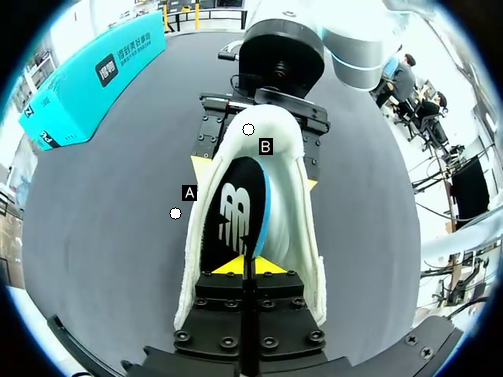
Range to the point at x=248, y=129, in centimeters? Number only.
9.3
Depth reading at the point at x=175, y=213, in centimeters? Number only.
16.9
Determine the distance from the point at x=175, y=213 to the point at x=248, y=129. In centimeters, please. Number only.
12.7
